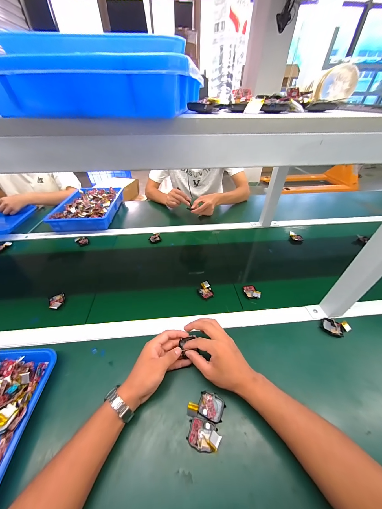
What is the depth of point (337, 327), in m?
0.44
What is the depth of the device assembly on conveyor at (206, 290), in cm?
53.6
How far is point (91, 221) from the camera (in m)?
0.84
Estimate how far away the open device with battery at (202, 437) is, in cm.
30.9
